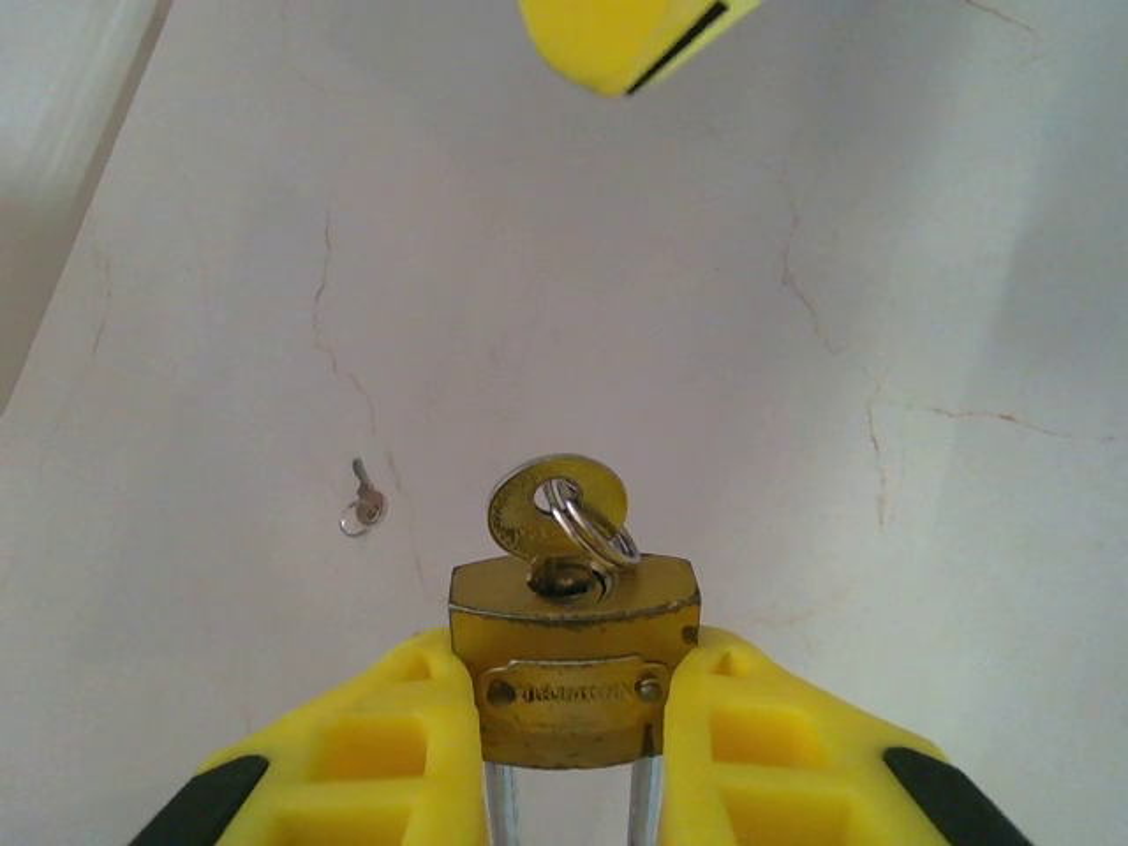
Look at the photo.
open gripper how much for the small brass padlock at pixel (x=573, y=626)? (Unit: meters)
approximately 0.030 meters
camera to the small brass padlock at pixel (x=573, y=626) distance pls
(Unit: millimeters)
approximately 82 millimeters
